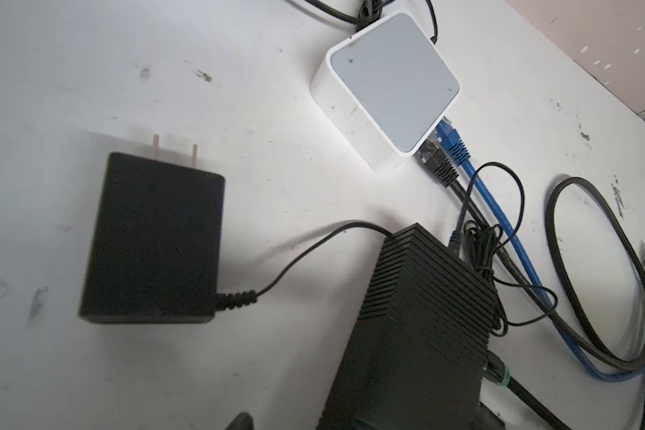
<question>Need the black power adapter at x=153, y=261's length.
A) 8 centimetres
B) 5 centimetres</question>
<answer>B</answer>
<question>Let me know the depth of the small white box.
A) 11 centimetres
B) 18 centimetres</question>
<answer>B</answer>
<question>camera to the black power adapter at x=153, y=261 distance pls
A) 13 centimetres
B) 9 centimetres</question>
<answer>B</answer>
